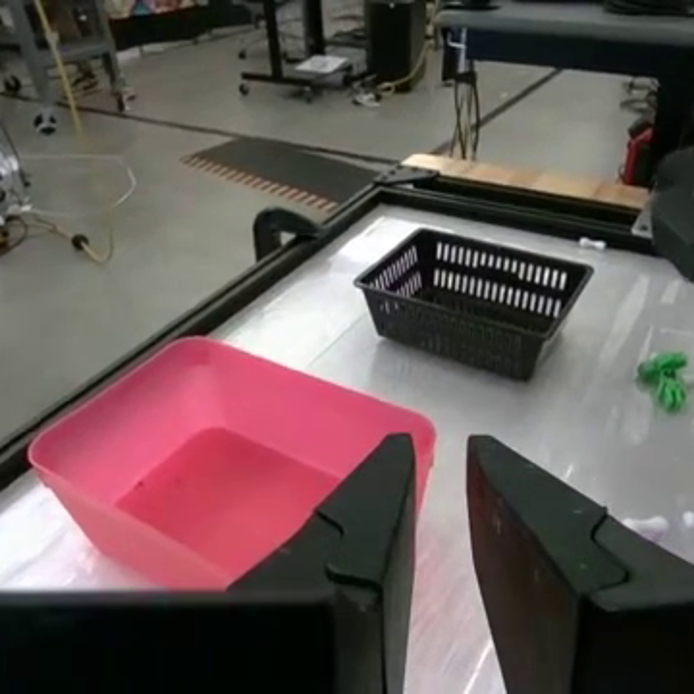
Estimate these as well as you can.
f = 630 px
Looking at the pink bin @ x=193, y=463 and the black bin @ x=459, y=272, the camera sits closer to the pink bin.
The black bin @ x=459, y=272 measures 6.5 in across.
